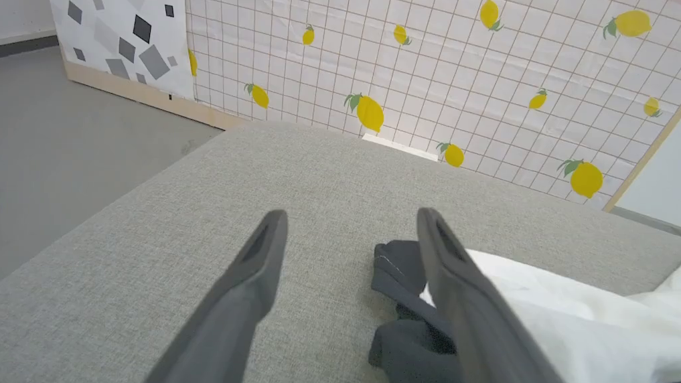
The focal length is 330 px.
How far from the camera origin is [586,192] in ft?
2.816

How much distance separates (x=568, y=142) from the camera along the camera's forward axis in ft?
2.653

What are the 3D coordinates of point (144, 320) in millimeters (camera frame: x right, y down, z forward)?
(-113, 75, 185)

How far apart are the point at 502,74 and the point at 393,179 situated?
1.961 feet

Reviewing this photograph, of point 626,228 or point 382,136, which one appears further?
point 382,136

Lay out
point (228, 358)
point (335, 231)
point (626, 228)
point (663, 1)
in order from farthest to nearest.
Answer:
point (663, 1) > point (626, 228) > point (335, 231) > point (228, 358)

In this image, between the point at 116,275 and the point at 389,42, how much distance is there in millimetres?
783

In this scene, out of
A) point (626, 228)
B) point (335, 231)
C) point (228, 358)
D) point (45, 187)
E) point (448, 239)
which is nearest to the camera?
point (228, 358)

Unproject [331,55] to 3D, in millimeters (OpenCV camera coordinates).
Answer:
(-22, -360, 866)

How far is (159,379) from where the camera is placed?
5.6 centimetres

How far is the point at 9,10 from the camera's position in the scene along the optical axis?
1.229 m

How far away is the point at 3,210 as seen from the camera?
0.690 metres

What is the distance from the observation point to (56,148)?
0.885 m

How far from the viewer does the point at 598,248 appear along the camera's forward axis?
30.8cm

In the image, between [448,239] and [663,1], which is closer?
[448,239]

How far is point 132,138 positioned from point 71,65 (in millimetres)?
456

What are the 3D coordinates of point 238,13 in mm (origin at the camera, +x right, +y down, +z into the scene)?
(-273, -480, 877)

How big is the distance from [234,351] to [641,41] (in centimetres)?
95.5

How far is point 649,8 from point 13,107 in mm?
1728

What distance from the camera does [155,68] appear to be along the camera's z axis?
3.416 feet

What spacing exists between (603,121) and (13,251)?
131.0 cm

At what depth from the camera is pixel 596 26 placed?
26.65 inches
